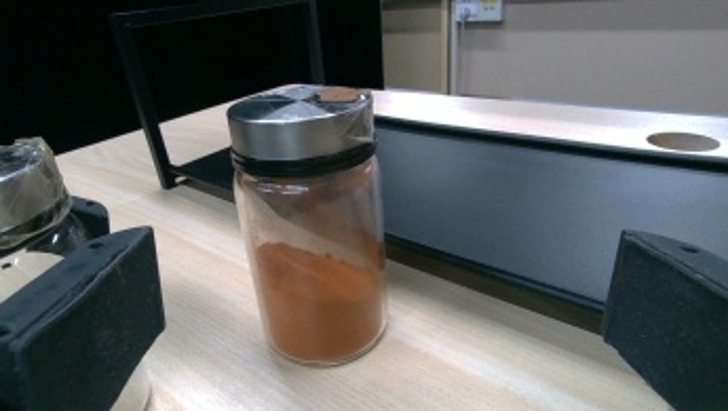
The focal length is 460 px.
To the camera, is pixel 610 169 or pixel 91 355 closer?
pixel 91 355

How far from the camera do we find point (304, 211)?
0.607 feet

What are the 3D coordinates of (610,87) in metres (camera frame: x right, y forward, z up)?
(0.795, 1.532, 0.382)

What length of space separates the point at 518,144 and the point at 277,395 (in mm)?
332

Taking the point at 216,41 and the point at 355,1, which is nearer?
the point at 216,41

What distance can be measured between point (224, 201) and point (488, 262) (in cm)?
22.4

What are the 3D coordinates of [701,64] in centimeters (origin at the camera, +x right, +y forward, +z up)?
(96.4, 137.1, 40.5)

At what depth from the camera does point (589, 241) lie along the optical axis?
0.287 meters

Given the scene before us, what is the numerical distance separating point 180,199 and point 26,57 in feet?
2.531

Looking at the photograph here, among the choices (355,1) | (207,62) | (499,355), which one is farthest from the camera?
(355,1)

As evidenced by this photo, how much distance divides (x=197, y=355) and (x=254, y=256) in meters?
0.065

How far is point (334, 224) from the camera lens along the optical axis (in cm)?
19.0

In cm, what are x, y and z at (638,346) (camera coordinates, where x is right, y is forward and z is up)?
(4.9, 8.5, -2.6)

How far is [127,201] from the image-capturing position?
0.397m

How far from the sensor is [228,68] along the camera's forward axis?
1.122 m

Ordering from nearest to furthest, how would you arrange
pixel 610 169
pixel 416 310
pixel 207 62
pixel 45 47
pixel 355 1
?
pixel 416 310 → pixel 610 169 → pixel 45 47 → pixel 207 62 → pixel 355 1

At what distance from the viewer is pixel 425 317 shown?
0.237m

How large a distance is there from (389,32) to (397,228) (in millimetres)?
1765

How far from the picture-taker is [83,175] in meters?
0.462

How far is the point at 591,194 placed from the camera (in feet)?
1.117

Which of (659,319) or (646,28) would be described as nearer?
(659,319)

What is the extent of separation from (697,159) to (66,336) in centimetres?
44.2

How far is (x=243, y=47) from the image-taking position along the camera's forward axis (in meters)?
1.138
